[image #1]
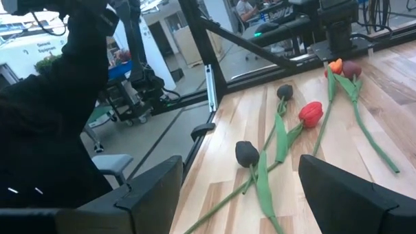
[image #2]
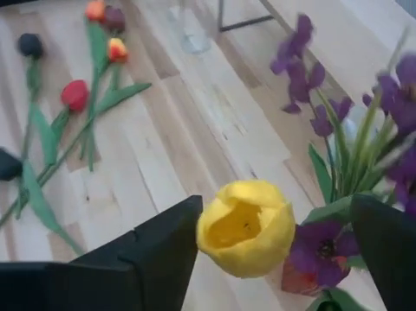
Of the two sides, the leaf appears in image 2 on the left.
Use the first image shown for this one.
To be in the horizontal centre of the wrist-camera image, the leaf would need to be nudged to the left.
